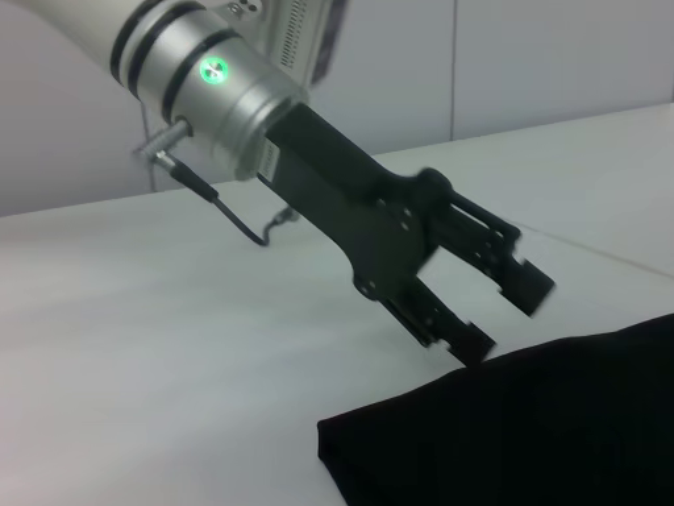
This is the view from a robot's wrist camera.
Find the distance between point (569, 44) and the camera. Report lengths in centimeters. roughly 108.8cm
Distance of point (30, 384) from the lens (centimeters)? roughly 44.9cm
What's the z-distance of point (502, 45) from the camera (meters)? roughly 1.039m
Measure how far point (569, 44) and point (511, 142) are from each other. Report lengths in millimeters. roughly 190mm
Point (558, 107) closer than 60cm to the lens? nope
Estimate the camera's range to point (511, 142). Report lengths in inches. roughly 39.7in
